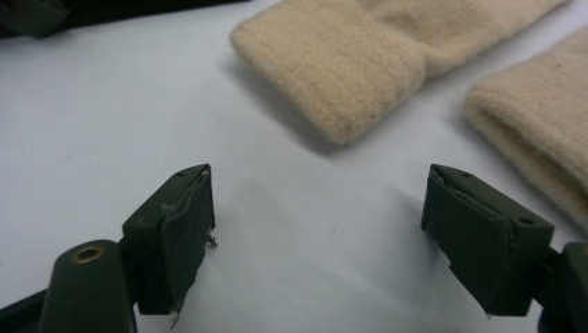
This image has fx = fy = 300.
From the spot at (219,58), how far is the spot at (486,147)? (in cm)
My estimate is 12.3 cm.
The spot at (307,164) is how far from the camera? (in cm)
Maybe 11.5 cm.
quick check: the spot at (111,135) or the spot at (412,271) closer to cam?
The spot at (412,271) is nearer the lens.
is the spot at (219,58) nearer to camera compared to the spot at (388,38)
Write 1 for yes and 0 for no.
0
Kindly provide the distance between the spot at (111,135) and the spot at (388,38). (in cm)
Best guess: 11.9 cm.
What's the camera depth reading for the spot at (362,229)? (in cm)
Maybe 10.3 cm.
